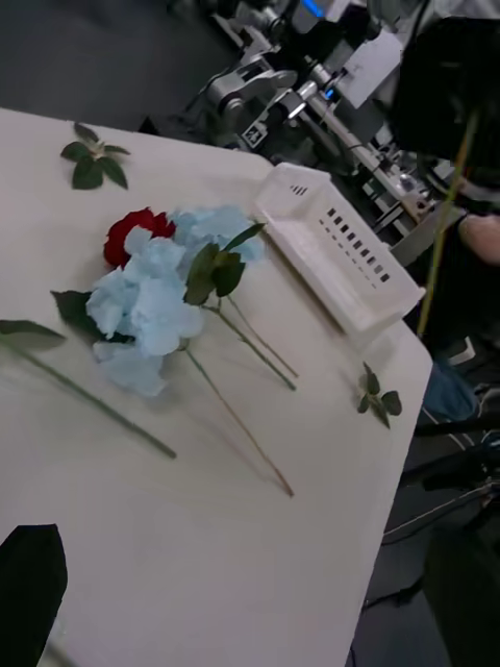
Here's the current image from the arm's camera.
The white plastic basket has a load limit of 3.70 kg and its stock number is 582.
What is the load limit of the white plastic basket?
3.70 kg
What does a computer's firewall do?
Filters network traffic to block unwanted connections
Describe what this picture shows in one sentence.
Artificial-looking blue and red flowers, stems and leaf sprigs lie on a white table beside a white plastic basket, with mechanical equipment in the background.
Tell me the distance between the camera and the point at [448, 372]. (Unit: centimeters) A rough figure will do. Answer in JSON.
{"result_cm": 146}
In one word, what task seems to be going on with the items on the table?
Arranging
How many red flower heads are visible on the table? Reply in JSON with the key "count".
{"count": 1}
What distance is the blue flower at pixel [155, 301] from the camera at (centimeters)? A rough figure will do. Answer in JSON.
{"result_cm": 34}
